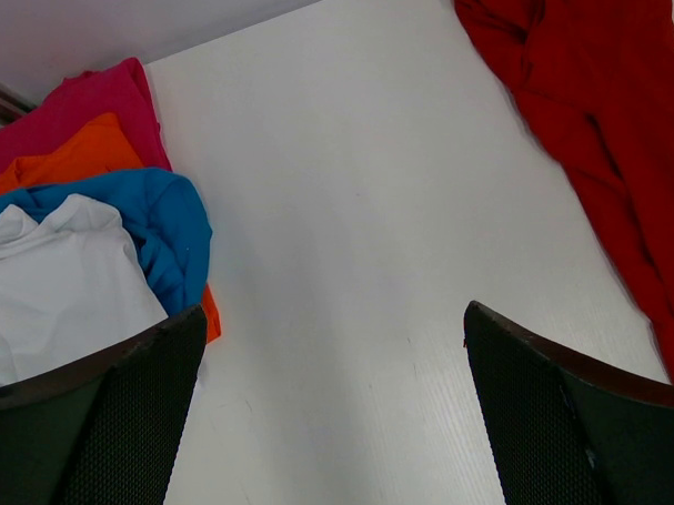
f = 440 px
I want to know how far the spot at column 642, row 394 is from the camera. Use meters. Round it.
0.07 meters

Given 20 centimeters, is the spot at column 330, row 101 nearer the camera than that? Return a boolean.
false

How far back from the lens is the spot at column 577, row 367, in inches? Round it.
3 inches

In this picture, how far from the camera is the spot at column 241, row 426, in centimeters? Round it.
42 centimeters

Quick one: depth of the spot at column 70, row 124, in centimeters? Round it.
45 centimeters

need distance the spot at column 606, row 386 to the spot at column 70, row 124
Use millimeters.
523 millimeters

